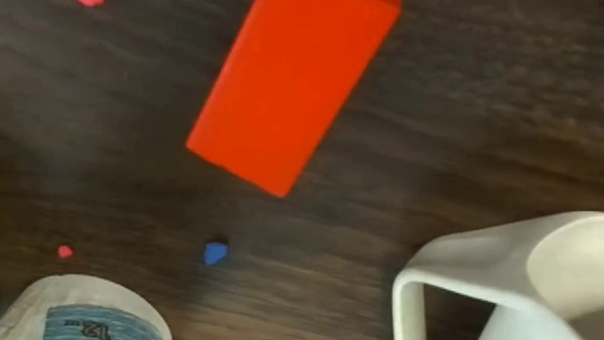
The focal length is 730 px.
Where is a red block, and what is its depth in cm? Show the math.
Position in the image: (320, 19)
Opposite edges: (241, 28), (354, 85)
Apparent size = √((354 − 241)² + (85 − 28)²) = 127 px
Real size ≈ 2.9 cm
Distance from the camera = focal length × real size / apparent size = 730 × 2.9 / 127 = 16.7 cm
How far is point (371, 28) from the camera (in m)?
0.162
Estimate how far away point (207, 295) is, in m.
0.258
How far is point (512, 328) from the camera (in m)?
0.201
